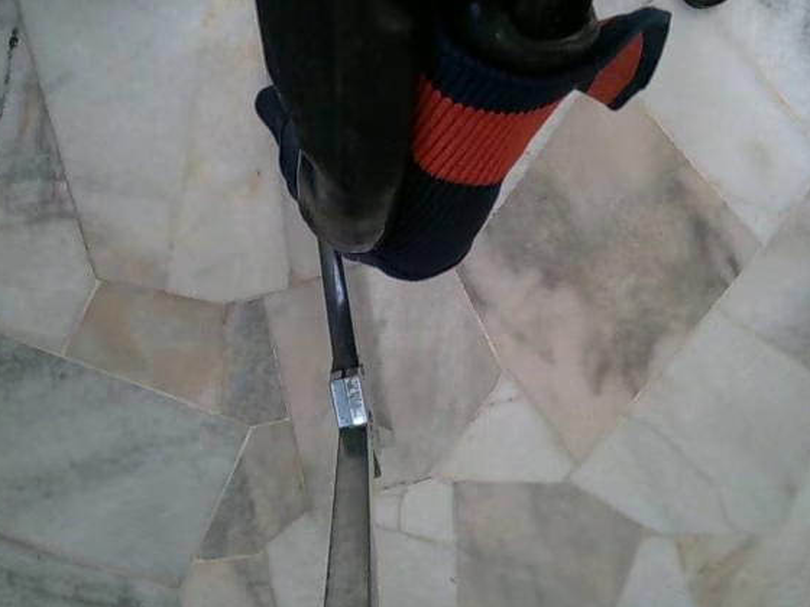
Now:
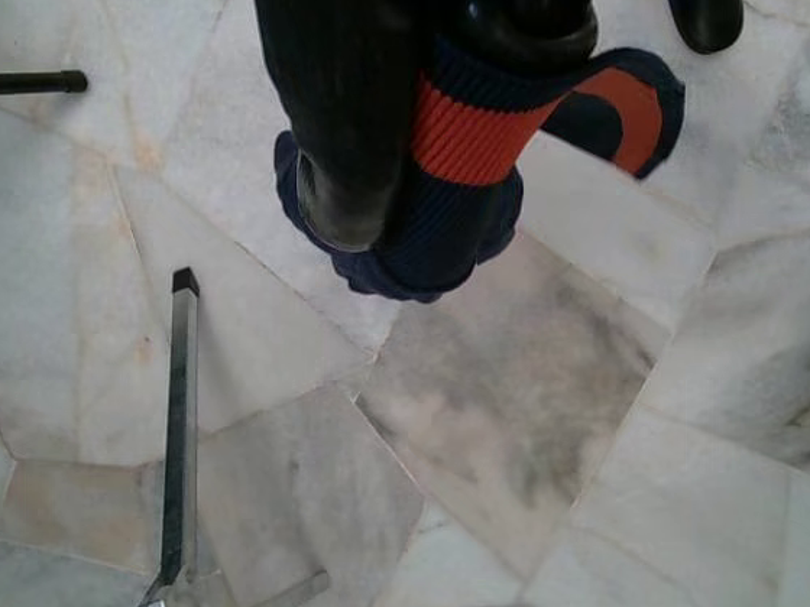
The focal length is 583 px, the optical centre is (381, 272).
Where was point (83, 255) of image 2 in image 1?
[207, 72]
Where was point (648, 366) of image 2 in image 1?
[734, 273]
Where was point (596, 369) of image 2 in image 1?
[687, 269]
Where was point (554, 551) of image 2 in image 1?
[610, 438]
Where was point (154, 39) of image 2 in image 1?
out of view
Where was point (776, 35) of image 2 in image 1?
out of view
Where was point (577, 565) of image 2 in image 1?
[627, 454]
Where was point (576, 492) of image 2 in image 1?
[641, 384]
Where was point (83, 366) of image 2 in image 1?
[186, 191]
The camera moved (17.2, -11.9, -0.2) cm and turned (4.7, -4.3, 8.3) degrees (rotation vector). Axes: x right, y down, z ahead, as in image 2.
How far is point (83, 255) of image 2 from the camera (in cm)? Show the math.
In image 1: (207, 72)
Lens distortion: small
Without the rotation = (207, 72) rotated by (-4.7, 4.3, -8.3) degrees = (235, 150)
Parallax in x = 235 - 83 = 152 px
Pixels from centre = 235 - 381 = -146 px
Depth = (focal length * move right - pixels from centre * move ahead) / parallax = (583 * 17.2 - (-146) * (-0.2)) / 152 = (10027.6 - 29.2) / 152 = 9998.4 / 152 = 65.8 cm
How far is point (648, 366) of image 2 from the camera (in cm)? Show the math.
In image 1: (734, 273)
Lens distortion: small
Without the rotation = (734, 273) rotated by (-4.7, 4.3, -8.3) degrees = (796, 265)
Parallax in x = 796 - 648 = 148 px
Pixels from centre = 796 - 381 = 415 px
Depth = (focal length * move right - pixels from centre * move ahead) / parallax = (583 * 17.2 - 415 * (-0.2)) / 148 = (10027.6 - (-83)) / 148 = 10110.6 / 148 = 68.3 cm
